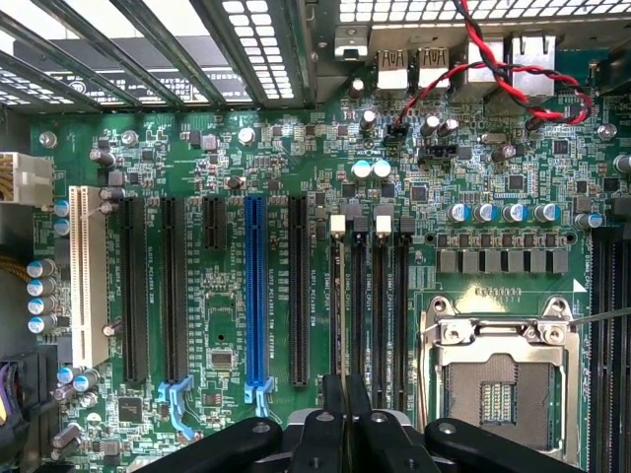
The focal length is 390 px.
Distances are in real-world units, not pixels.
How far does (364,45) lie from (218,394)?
17.5cm

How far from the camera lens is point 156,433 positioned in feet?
0.640

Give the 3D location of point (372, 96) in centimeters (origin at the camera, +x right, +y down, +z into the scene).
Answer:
(2.8, -7.0, 18.5)

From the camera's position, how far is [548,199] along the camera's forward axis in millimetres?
184

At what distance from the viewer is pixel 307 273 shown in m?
0.188

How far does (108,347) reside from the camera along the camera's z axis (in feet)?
0.636

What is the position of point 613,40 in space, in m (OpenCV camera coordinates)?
(0.125, -0.084, 0.161)

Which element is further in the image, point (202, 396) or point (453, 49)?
point (202, 396)

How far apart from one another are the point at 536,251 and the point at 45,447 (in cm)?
25.6

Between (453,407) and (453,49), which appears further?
(453,407)

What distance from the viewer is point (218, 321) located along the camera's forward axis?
0.632 feet

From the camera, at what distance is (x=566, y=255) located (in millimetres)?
179

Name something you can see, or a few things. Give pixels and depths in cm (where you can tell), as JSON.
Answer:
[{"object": "CPU socket", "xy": [498, 389], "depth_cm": 18.6}, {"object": "ram", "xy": [348, 393]}]

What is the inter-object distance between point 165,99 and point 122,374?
0.137m

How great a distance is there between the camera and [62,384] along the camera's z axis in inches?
7.61

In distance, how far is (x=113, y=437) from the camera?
0.196 metres

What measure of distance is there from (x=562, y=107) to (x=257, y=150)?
0.481ft

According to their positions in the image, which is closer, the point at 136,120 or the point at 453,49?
the point at 453,49
